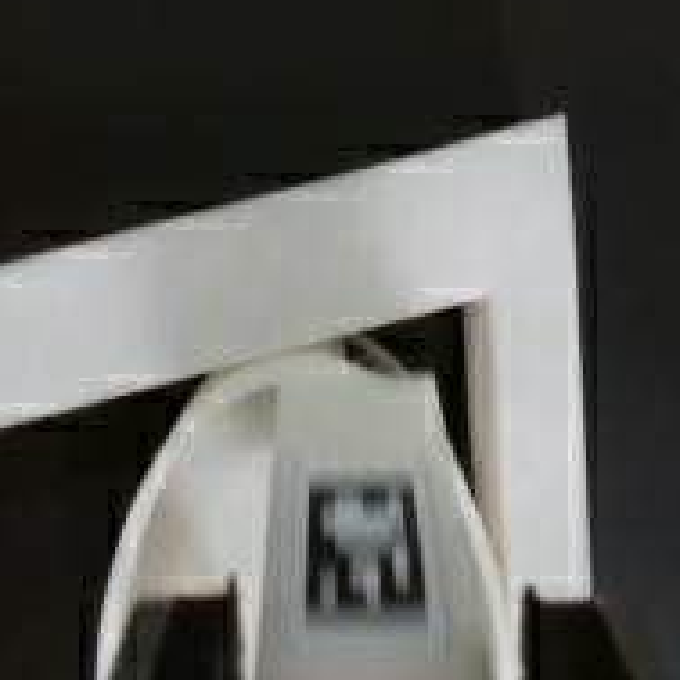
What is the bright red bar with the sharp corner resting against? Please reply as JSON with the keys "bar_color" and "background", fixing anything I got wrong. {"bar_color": "white, not red", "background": "a dark, nearly black surface"}
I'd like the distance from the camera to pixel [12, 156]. About 16 centimeters.
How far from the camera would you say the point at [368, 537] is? I'd estimate 9 centimeters.
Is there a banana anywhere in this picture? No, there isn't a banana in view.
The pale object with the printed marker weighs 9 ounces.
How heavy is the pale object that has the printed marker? 9 ounces
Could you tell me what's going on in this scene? A white angular bar with a sharp corner lies over a dark surface, and a pale, rounded object sits just inside the corner. The rounded object has a flat-faced part bearing a blurry black-and-white square marker. Dark gripper fingers show at the bottom on either side of it.
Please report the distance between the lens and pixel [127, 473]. 16 centimeters, roughly.
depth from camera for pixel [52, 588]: Roughly 17 centimeters from the viewpoint.
